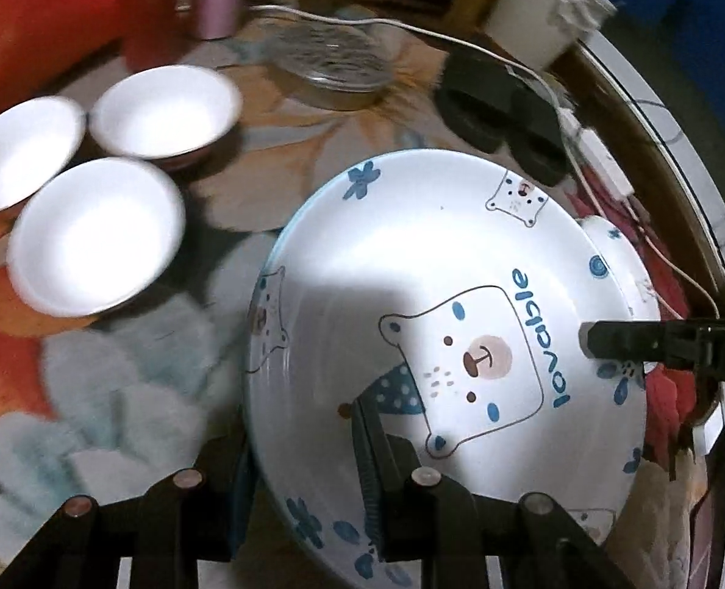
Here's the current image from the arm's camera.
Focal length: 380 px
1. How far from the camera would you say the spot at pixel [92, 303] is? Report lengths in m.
0.187 metres
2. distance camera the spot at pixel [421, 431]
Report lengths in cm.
13.5 centimetres
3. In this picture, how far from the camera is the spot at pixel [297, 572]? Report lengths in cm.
18.6 centimetres
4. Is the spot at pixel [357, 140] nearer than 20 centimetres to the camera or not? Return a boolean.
false
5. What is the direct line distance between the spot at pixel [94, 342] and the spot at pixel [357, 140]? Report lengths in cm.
28.4 centimetres
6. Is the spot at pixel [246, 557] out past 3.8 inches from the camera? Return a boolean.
true
